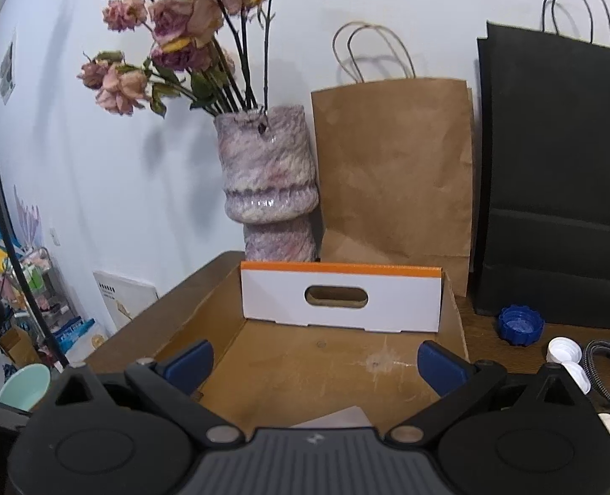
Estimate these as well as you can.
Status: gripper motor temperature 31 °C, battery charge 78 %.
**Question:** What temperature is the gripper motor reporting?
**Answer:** 31 °C

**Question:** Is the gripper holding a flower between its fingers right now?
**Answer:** No, it isn't

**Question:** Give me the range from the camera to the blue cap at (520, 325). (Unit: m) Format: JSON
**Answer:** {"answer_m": 0.275}

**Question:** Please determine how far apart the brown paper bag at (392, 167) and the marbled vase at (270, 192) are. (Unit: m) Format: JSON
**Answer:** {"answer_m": 0.156}

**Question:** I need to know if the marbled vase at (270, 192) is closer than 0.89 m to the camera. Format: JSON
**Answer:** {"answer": true}

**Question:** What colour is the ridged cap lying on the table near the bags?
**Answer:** Dark blue

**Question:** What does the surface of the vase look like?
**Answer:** It has a mottled, marble-like pattern in pale pinkish and greyish purple tones.

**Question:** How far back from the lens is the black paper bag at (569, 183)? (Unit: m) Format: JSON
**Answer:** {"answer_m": 0.235}

